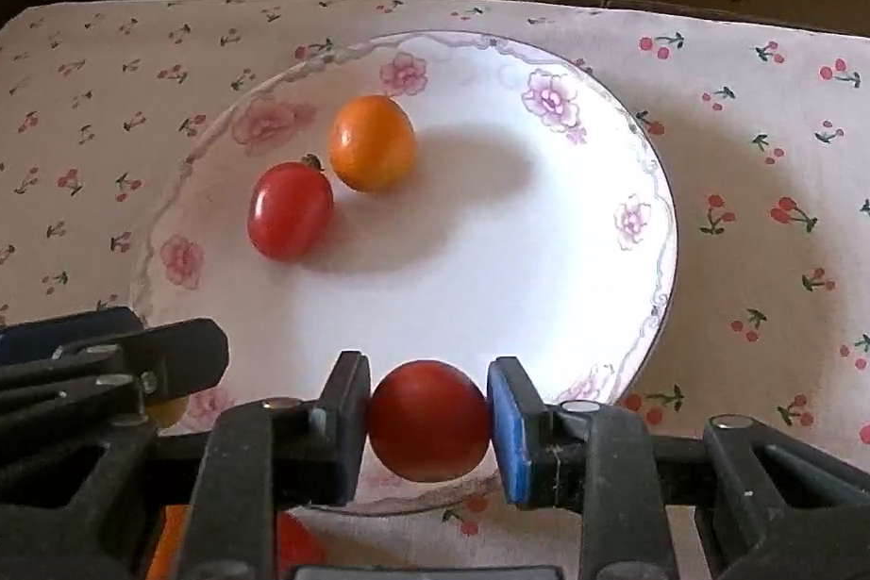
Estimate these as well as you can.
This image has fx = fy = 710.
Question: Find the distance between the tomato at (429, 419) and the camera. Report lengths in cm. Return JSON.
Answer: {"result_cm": 12.5}

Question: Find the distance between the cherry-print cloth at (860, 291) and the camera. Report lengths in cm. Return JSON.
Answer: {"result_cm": 21.5}

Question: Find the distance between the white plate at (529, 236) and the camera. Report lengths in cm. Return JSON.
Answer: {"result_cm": 25.0}

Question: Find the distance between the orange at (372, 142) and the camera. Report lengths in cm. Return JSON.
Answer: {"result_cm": 25.4}

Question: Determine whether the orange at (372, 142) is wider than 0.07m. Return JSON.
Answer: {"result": false}

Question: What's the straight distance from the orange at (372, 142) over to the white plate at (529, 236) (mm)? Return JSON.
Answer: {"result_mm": 66}

